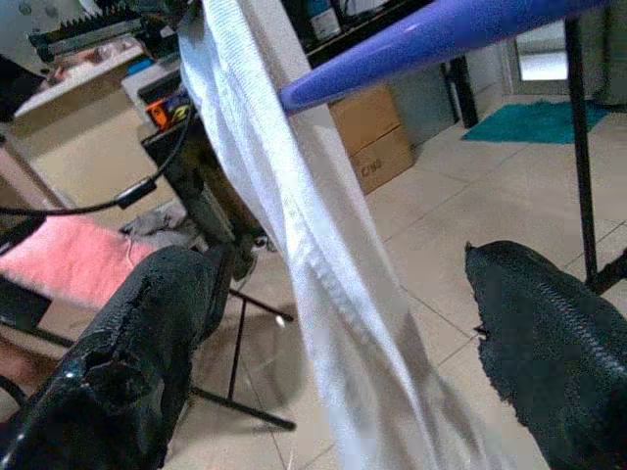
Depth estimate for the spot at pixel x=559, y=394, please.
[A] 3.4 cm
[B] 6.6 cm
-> [B] 6.6 cm
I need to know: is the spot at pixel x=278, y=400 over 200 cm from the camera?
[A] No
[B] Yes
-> [A] No
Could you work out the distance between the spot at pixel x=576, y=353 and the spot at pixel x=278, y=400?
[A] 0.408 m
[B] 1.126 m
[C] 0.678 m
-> [B] 1.126 m
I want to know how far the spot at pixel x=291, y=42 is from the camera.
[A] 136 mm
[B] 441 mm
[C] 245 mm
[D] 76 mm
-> [A] 136 mm
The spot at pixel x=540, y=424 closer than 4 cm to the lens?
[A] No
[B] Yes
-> [A] No
